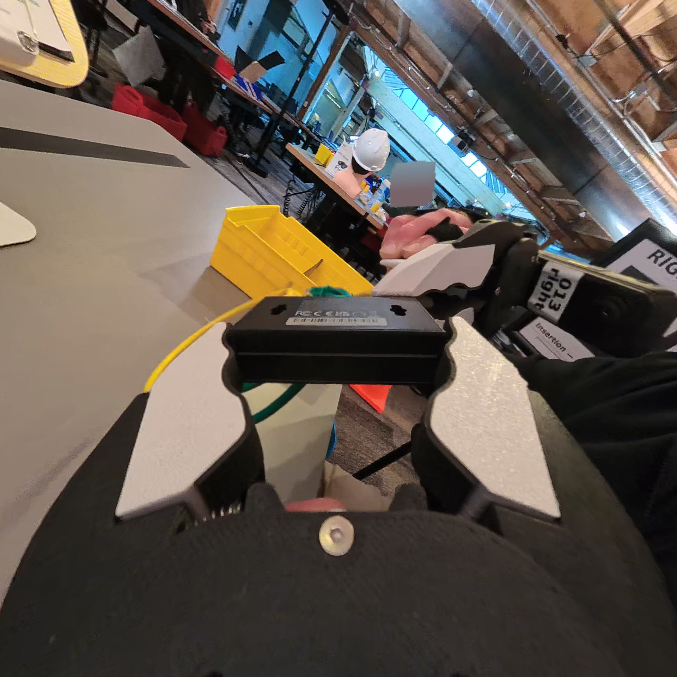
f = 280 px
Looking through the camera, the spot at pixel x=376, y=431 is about 1642 millimetres away.
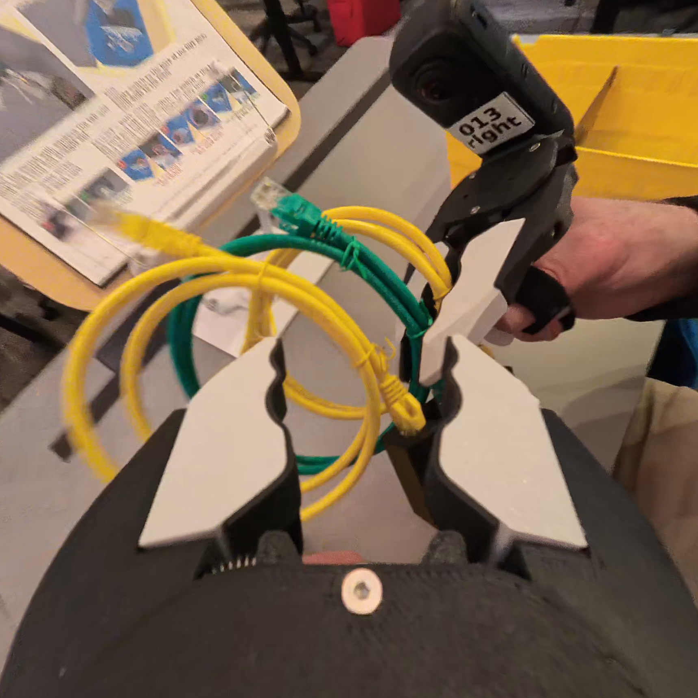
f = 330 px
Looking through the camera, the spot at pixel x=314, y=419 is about 395 millimetres away.
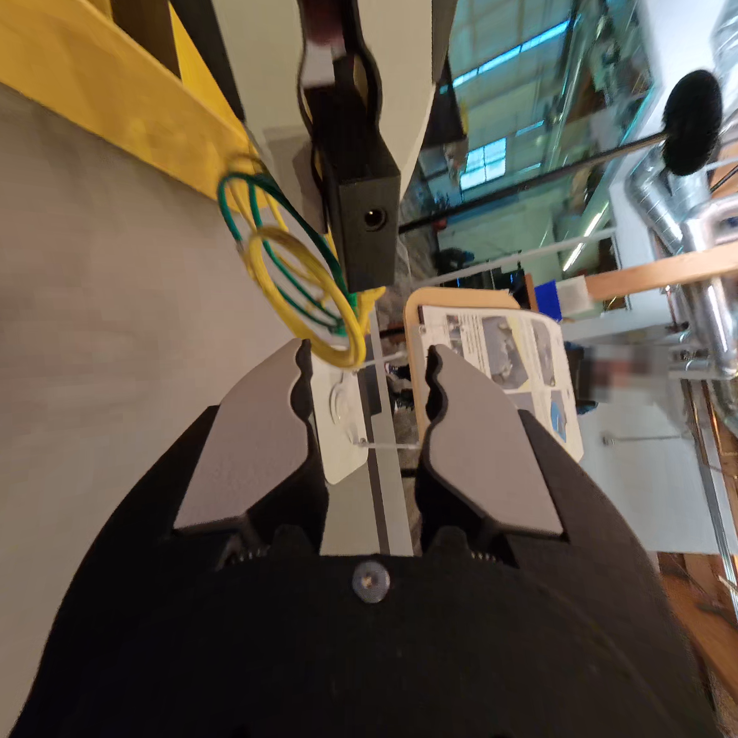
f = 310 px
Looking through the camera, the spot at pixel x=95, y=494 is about 214 millimetres away.
